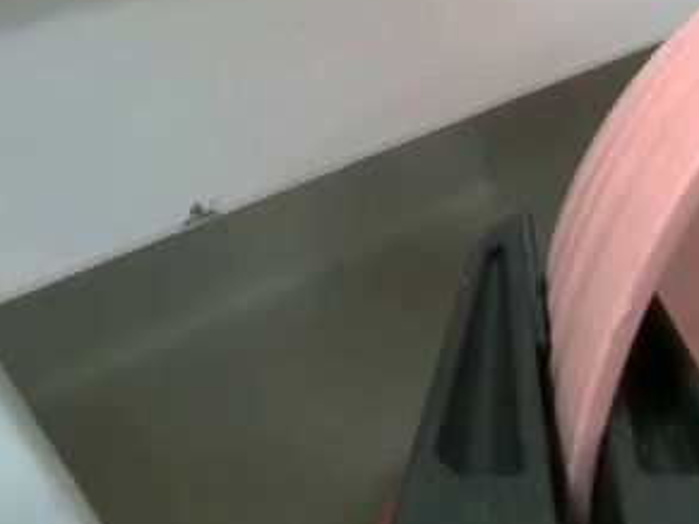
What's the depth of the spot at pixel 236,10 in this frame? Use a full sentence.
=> Along the camera's viewing axis, the spot at pixel 236,10 is 5.0 in out.
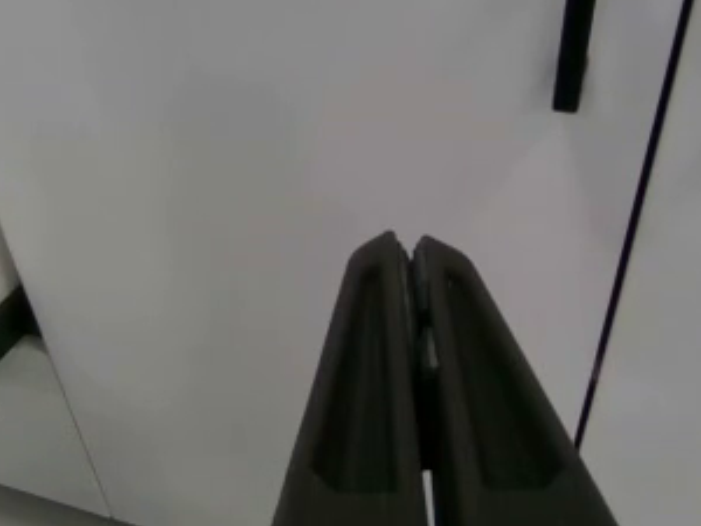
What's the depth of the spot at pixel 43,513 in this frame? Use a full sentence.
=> Along the camera's viewing axis, the spot at pixel 43,513 is 32.0 in out.
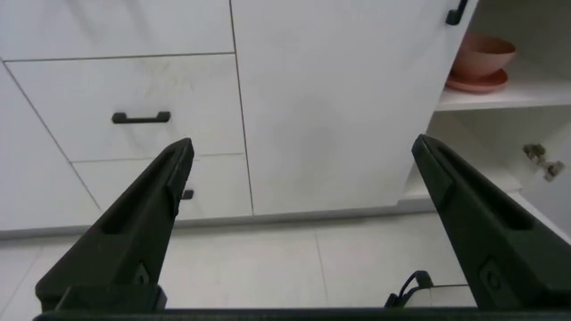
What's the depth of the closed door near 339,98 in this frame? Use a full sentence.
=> Along the camera's viewing axis, the closed door near 339,98 is 21.3 in out.
